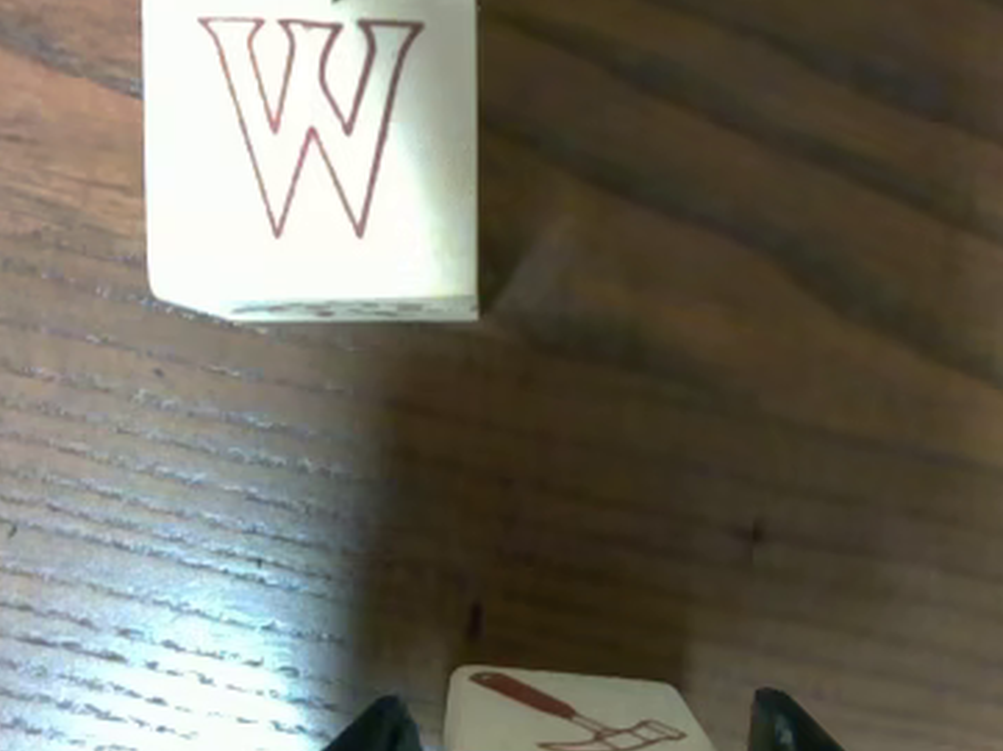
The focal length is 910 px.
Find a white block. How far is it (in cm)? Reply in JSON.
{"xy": [307, 73], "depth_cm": 8.3}
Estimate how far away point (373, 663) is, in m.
0.12
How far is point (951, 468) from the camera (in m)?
0.12
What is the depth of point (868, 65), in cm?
11.9
